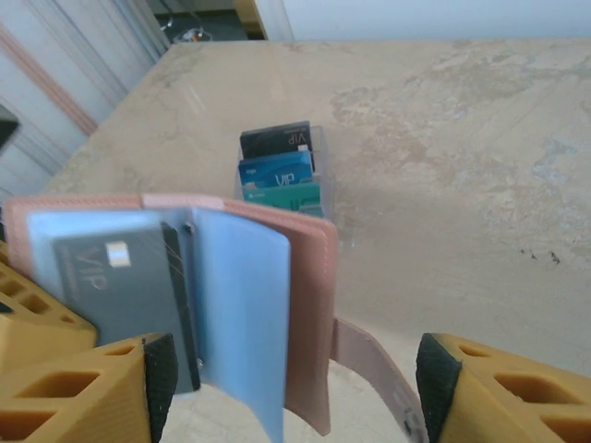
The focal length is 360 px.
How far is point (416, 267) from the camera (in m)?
0.356
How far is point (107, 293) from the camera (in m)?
0.165
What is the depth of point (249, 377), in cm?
16.5
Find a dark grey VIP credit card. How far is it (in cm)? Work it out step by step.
Pixel: (122, 277)
Opposite edges: (89, 320), (188, 305)
Apparent span = sqrt((188 - 89)**2 + (320 - 305)**2) = 100 px
Actual span ~ 4.6 cm
Distance from the camera = focal length * actual span / apparent span = 360 * 4.6 / 100 = 16.6 cm
